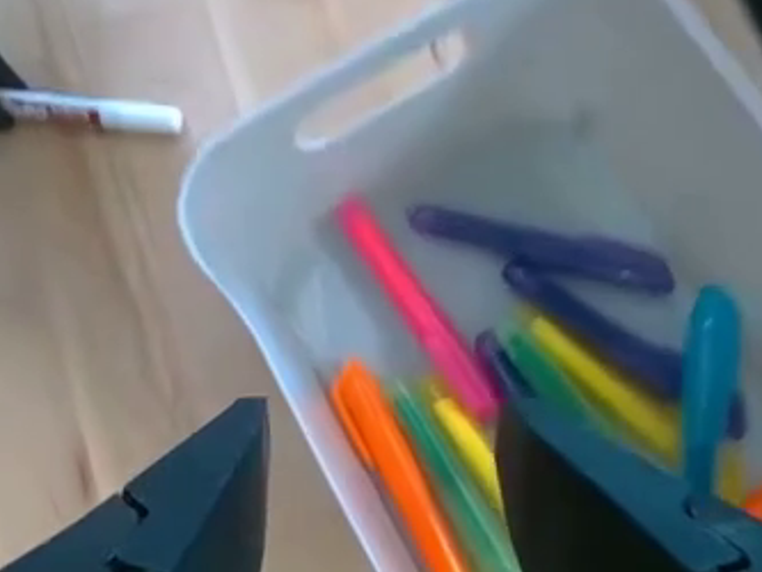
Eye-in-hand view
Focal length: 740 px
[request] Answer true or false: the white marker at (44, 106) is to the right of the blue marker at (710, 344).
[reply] false
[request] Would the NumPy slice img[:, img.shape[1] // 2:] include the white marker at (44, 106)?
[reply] no
